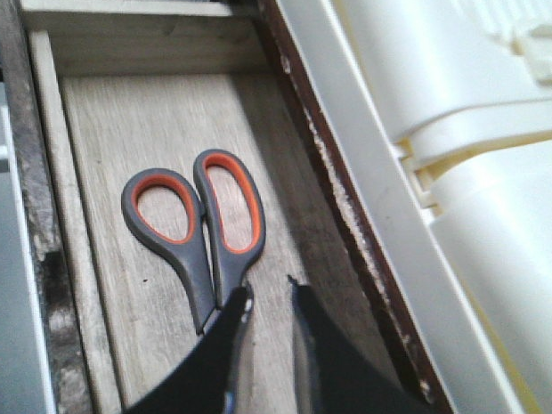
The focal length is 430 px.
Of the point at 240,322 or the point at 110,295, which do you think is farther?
the point at 110,295

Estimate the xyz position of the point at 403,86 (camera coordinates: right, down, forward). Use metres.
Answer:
(0.045, -0.043, 0.155)

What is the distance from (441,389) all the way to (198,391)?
4.79 inches

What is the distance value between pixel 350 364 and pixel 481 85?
0.124m

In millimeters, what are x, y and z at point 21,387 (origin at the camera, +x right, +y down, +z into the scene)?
(-92, 65, 159)

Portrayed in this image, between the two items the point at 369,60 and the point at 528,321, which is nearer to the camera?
the point at 528,321

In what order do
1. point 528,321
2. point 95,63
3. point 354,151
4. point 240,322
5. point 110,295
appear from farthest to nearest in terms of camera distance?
point 95,63
point 110,295
point 354,151
point 528,321
point 240,322

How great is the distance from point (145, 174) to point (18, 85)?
0.266 feet

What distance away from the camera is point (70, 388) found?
14.1 centimetres

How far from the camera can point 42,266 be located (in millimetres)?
158

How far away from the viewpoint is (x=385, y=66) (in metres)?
0.159

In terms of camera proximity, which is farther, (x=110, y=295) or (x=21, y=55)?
(x=110, y=295)

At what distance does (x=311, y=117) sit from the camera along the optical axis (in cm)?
19.5

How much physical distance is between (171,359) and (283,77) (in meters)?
0.147

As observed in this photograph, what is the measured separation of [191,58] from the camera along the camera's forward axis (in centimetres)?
27.7

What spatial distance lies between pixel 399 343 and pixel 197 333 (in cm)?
10.3

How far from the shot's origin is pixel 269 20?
21.1 cm

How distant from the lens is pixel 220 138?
28.0cm

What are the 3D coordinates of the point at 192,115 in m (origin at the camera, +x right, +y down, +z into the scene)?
(-0.053, -0.059, 0.279)

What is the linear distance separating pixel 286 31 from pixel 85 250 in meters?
0.134

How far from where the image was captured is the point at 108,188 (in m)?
0.241

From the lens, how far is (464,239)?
143 mm

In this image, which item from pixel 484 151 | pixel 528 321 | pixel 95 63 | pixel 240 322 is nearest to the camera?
pixel 240 322
